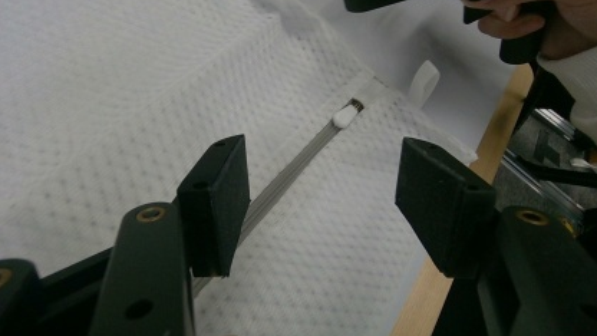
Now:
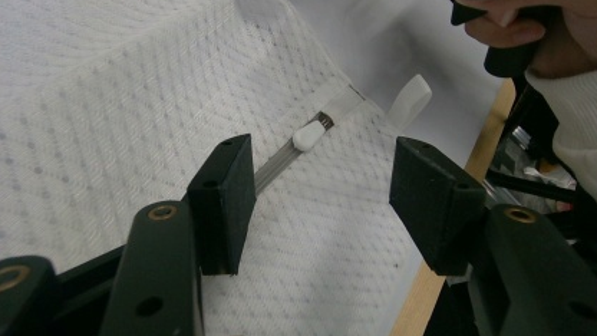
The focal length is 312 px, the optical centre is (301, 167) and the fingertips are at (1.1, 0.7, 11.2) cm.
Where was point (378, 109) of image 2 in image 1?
[399, 94]
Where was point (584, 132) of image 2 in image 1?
[594, 103]
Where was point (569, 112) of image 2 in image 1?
[577, 86]
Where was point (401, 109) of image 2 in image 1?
[417, 91]
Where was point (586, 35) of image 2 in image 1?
[577, 20]
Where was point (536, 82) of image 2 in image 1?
[545, 64]
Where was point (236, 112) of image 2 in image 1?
[289, 102]
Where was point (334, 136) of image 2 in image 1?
[365, 116]
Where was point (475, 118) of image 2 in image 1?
[491, 98]
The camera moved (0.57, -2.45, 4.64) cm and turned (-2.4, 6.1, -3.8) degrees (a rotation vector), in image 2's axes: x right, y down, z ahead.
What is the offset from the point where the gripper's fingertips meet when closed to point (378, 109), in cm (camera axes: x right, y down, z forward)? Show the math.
Same point in image 1: (399, 94)
Lens distortion: small
Without the rotation = (399, 94) rotated by (2.4, -6.1, 3.8) degrees = (369, 88)
Disparity in y = 88 − 109 = -21 px
Pixels from centre = 88 − 167 = -79 px
Depth = (focal length × move down − pixels from centre × move ahead) ÷ disparity = (312 × (-2.45) − (-79) × 4.64) ÷ (-21) = (-764.4 − (-366.56)) ÷ (-21) = -397.84 ÷ (-21) = 18.9 cm
Right of the camera = (x − centre x) × depth ÷ focal length = (378 − 301) × 18.9 ÷ 312 = 4.7 cm
Down from the camera = (y − centre y) × depth ÷ focal length = (109 − 167) × 18.9 ÷ 312 = -3.5 cm
From the fingertips = (right, down, depth) − fingertips = (4.7, -3.5, 18.9) − (1.1, 0.7, 11.2) = (3.6, -4.2, 7.7) cm
Between the fingers? no
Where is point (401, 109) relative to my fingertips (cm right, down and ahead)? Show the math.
Same point in image 1: (417, 91)
Lens distortion: small
Without the rotation = (417, 91) rotated by (2.4, -6.1, 3.8) degrees = (387, 86)
Disparity in y = 86 − 109 = -23 px
Pixels from centre = 86 − 167 = -81 px
Depth = (focal length × move down − pixels from centre × move ahead) ÷ disparity = (312 × (-2.45) − (-81) × 4.64) ÷ (-23) = (-764.4 − (-375.84)) ÷ (-23) = -388.56 ÷ (-23) = 16.9 cm
Right of the camera = (x − centre x) × depth ÷ focal length = (401 − 301) × 16.9 ÷ 312 = 5.4 cm
Down from the camera = (y − centre y) × depth ÷ focal length = (109 − 167) × 16.9 ÷ 312 = -3.1 cm
From the fingertips = (right, down, depth) − fingertips = (5.4, -3.1, 16.9) − (1.1, 0.7, 11.2) = (4.3, -3.8, 5.7) cm
Between the fingers? no
